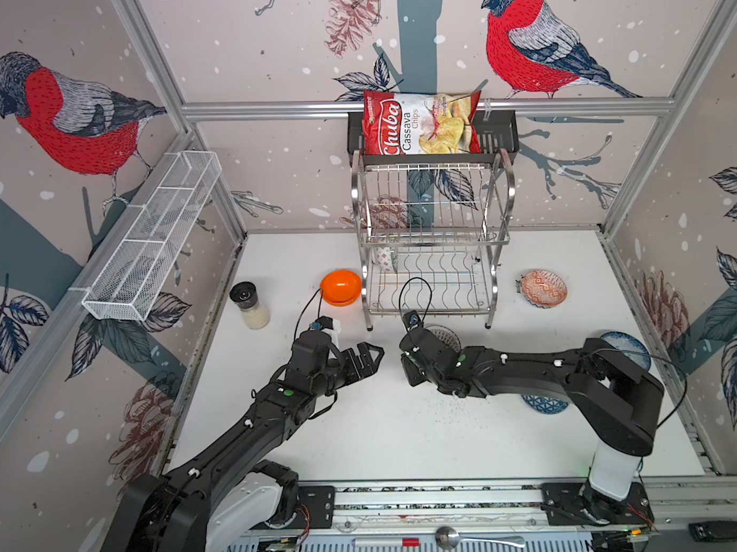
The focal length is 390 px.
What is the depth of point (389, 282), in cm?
103.8
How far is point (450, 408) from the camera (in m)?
0.871
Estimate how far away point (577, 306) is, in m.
1.060
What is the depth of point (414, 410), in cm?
86.9
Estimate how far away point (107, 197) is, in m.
0.763
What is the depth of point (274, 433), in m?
0.566
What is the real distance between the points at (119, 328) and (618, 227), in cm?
137.5
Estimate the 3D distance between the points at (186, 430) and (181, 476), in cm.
47.8
